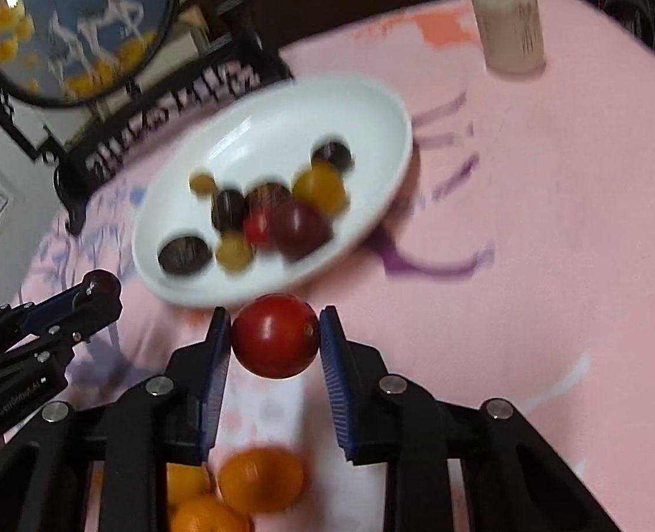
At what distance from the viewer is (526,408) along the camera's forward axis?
144 mm

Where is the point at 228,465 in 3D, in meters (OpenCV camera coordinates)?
(-0.043, 0.096, 0.147)

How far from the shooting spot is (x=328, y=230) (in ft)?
0.705

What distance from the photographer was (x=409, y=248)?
223 mm

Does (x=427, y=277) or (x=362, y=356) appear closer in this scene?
(x=362, y=356)

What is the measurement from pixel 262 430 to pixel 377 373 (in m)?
0.127

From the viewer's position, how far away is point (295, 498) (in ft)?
0.487

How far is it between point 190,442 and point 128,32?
47.3 cm

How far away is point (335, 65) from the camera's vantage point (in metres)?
0.408

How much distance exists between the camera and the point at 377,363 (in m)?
0.095

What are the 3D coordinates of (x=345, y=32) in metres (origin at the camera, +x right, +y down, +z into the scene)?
(0.039, -0.353, 0.466)

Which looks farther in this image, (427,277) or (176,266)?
(176,266)

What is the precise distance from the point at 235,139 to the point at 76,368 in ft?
0.955

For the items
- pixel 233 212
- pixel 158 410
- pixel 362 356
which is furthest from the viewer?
pixel 233 212

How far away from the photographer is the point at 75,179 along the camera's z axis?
0.441 m

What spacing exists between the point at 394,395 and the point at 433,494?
2.9 cm

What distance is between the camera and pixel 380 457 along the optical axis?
0.072 m
